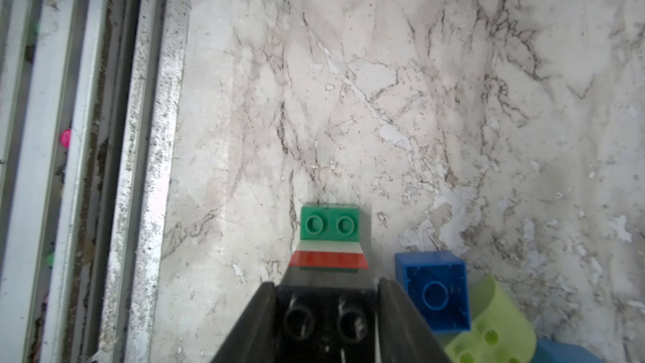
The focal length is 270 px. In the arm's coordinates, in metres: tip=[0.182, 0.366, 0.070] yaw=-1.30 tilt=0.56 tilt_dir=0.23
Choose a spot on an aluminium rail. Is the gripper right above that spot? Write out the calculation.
Aluminium rail: at (62, 116)
Where the gripper would land: (324, 299)
Gap right in the image ≈ -0.166 m
Gap up in the image ≈ 0.075 m
Image right, in the arm's axes = (cos(yaw), sin(yaw)) = (cos(-1.30), sin(-1.30)) = (0.267, -0.964)
Image up, in the arm's axes = (-sin(yaw), cos(yaw)) = (0.964, 0.267)
Move = gap right * image right + gap up * image up = -0.166 * (0.267, -0.964) + 0.075 * (0.964, 0.267) = (0.028, 0.180) m
New position = tip + move = (0.182, 0.366) + (0.028, 0.180) = (0.210, 0.546) m
Length of the move = sqrt(0.028^2 + 0.180^2) = 0.182 m
Lined up (within 0.02 m)? 0.182 >= 0.02, so no
